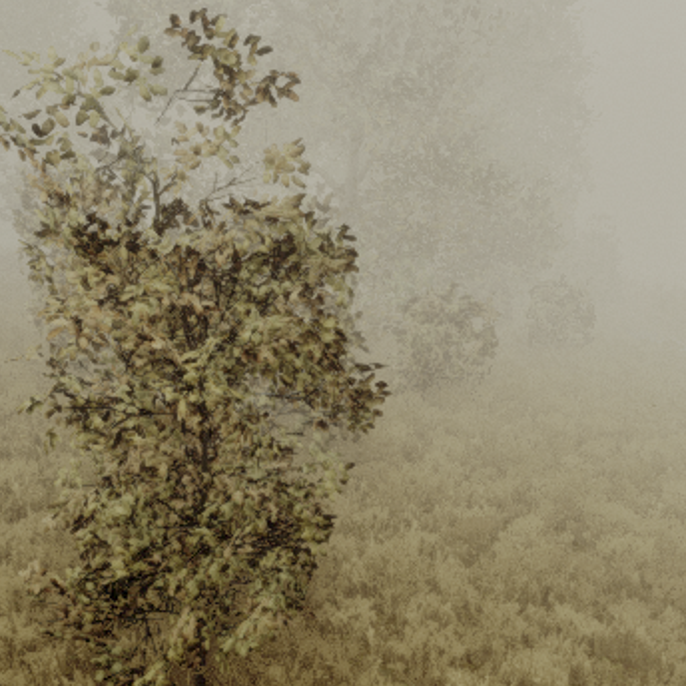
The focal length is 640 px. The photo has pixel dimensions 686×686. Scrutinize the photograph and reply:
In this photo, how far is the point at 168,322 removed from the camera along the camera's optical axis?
353cm

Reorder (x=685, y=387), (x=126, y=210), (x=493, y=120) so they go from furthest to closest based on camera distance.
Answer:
(x=493, y=120), (x=685, y=387), (x=126, y=210)

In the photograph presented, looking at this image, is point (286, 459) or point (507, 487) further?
point (507, 487)

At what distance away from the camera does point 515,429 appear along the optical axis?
37.5 feet

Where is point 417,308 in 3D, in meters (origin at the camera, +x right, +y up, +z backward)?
(1.61, 0.64, -13.57)

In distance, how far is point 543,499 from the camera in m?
8.24

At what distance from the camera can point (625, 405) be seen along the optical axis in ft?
44.0

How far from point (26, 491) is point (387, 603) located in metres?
4.68

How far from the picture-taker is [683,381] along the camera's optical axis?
16.0 meters

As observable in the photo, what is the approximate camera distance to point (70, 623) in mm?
3949

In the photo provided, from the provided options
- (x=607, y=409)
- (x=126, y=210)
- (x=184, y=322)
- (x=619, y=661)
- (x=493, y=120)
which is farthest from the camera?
(x=493, y=120)

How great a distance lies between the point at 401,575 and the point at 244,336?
155 inches

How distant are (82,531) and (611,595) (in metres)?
5.09

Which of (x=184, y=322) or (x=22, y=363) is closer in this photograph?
(x=184, y=322)

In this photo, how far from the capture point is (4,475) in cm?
767

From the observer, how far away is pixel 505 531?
729 cm

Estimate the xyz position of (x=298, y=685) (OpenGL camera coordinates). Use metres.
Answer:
(-0.31, -2.35, -4.10)

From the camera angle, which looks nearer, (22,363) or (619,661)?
(619,661)

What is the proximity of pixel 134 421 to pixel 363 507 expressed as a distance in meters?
4.86

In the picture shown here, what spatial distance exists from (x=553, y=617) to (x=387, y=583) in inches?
64.8
